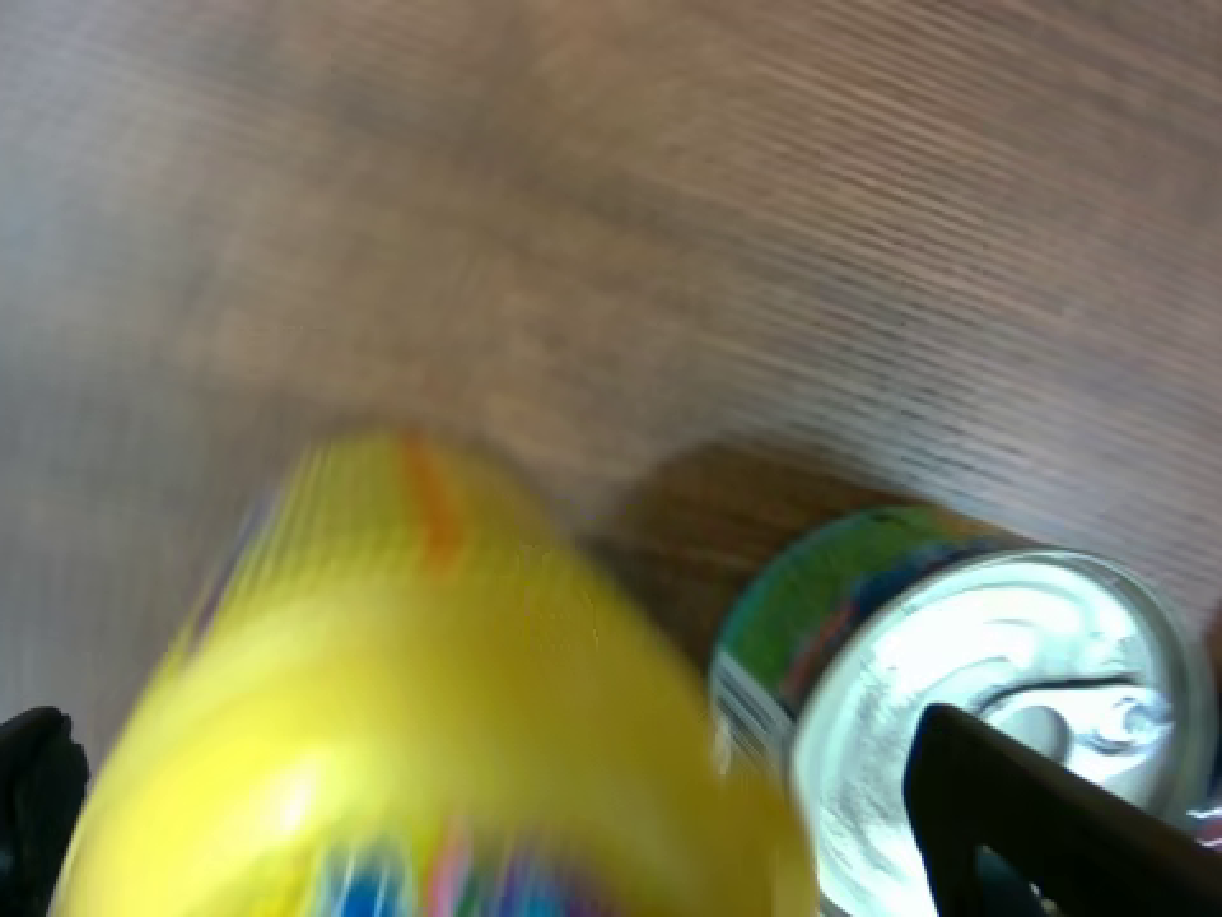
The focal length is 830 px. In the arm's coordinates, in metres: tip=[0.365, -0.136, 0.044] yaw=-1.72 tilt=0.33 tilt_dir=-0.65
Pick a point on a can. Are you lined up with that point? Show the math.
Can: pixel (915, 612)
Spot straight below the gripper: (441, 597)
Offset right in the picture ≈ 0.070 m
Offset up in the picture ≈ 0.004 m
Picture right, in the arm's axes = (cos(yaw), sin(yaw)) = (cos(-1.72), sin(-1.72)) = (-0.149, -0.989)
Picture up, in the arm's axes = (-sin(yaw), cos(yaw)) = (0.989, -0.149)
Move = offset right · picture right + offset up · picture up = 0.070 · (-0.149, -0.989) + 0.004 · (0.989, -0.149) = (-0.006, -0.070) m
New position = tip + move = (0.365, -0.136) + (-0.006, -0.070) = (0.359, -0.206) m
Distance to move = √((-0.006)² + (-0.070)²) = 0.070 m
Lined up (within 0.02 m)? 0.070 ≥ 0.02, so no
